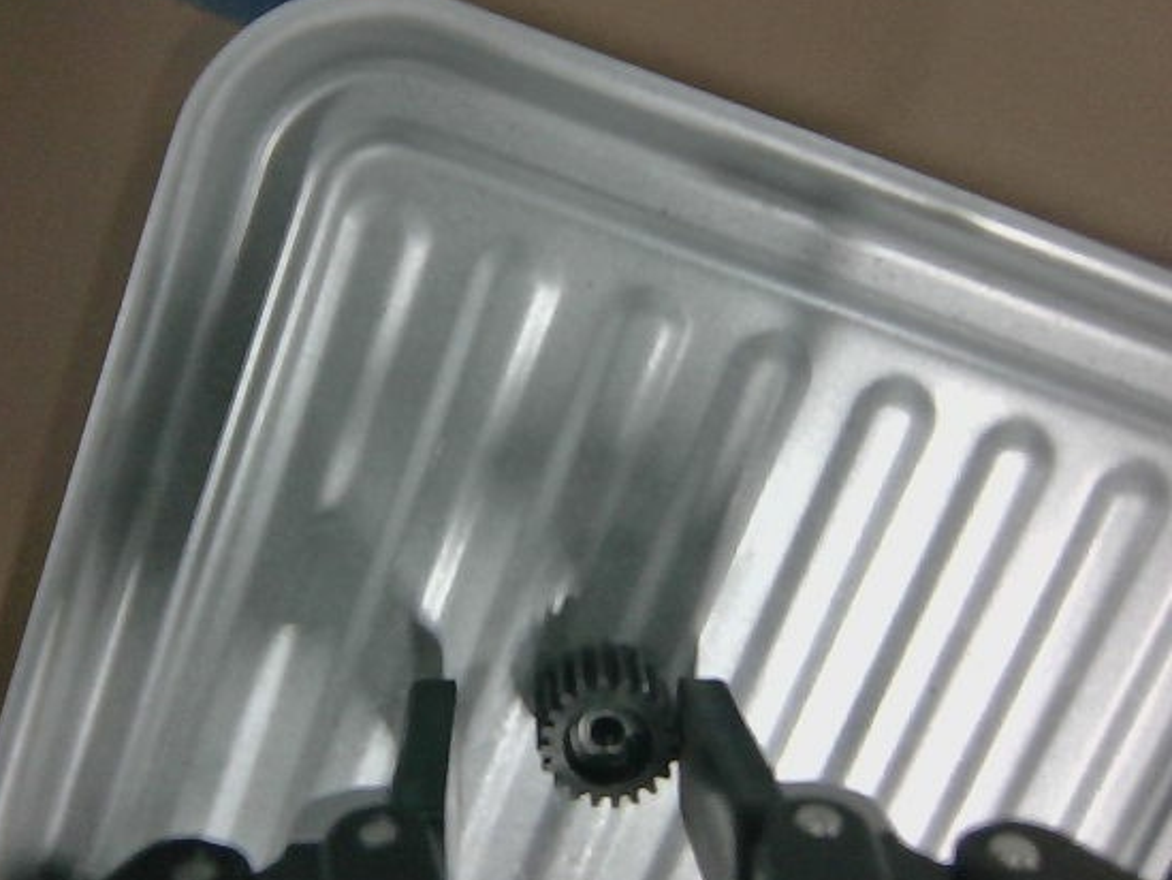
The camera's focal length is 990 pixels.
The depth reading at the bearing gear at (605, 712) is 0.15 m.
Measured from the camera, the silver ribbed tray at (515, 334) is 0.15 m away.
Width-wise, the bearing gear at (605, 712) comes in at 0.02 m.
